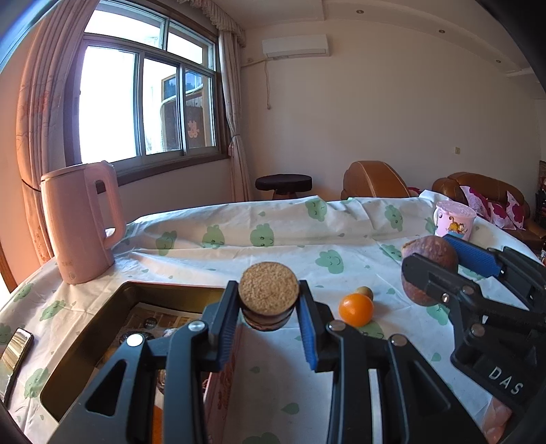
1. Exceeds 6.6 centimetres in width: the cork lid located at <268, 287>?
no
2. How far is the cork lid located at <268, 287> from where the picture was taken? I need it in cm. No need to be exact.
Roughly 11 centimetres from the viewpoint.
